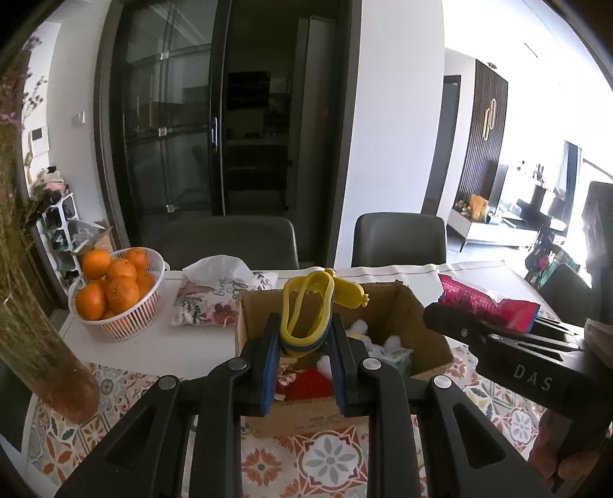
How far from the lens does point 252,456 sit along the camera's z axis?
229mm

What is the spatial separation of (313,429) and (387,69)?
1544 mm

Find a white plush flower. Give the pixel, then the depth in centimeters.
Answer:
(391, 343), 31.8 centimeters

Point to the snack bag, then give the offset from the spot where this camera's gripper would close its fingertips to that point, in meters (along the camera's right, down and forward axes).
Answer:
(486, 307), offset (0.105, -0.008, -0.027)

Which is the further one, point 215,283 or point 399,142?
point 399,142

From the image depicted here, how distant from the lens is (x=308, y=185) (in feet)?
5.08

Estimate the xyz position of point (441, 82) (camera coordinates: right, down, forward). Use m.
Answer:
(0.877, -1.136, 0.977)

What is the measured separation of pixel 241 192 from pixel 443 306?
1.61 metres

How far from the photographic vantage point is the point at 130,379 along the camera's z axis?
11.31 inches

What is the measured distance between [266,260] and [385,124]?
112.1cm

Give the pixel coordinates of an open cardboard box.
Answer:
(429, 333)

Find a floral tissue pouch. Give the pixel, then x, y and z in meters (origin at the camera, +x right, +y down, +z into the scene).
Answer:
[214, 299], at (-0.163, 0.071, 0.404)

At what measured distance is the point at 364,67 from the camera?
935 mm

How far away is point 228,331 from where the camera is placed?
16.37 inches

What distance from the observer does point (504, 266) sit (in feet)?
2.23

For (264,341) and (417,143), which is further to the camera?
(417,143)

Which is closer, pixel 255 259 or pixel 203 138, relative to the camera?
pixel 255 259

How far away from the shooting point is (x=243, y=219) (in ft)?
1.85

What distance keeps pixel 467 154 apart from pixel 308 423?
116.58 inches

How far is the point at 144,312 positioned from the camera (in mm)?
374

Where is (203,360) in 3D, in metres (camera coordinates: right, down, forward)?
(-0.172, 0.172, 0.354)
